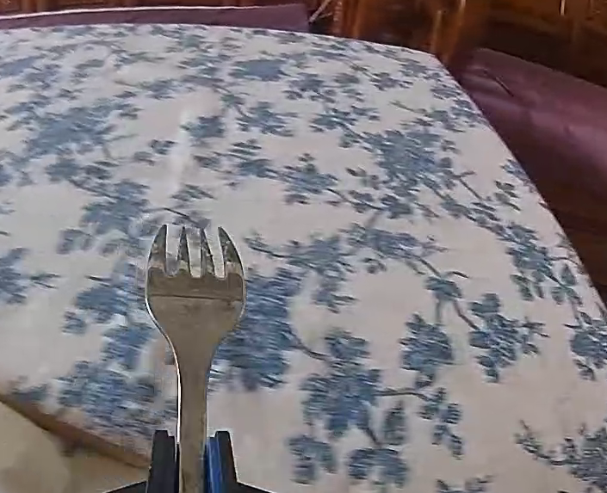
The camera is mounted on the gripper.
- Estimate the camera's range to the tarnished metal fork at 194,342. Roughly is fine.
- about 13 cm
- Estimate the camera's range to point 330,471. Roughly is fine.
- about 16 cm
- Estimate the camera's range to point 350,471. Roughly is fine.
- about 17 cm
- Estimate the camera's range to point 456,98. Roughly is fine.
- about 47 cm
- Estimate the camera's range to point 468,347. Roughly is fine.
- about 22 cm
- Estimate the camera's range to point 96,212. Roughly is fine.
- about 26 cm
